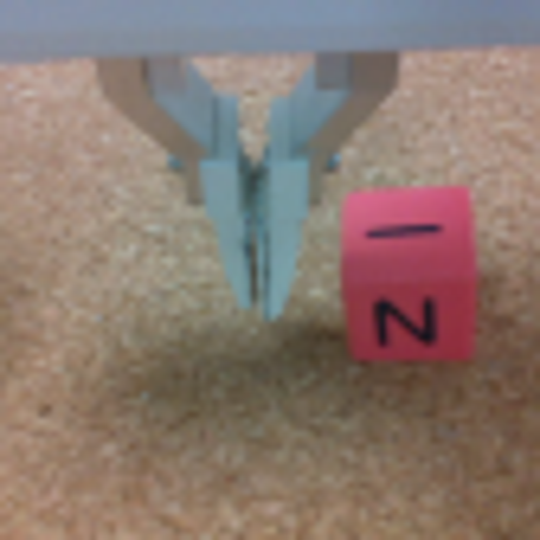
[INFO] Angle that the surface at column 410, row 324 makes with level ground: 83°
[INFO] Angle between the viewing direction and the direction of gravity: 42°
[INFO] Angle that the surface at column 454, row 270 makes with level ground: 8°
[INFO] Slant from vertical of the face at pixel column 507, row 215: 90°
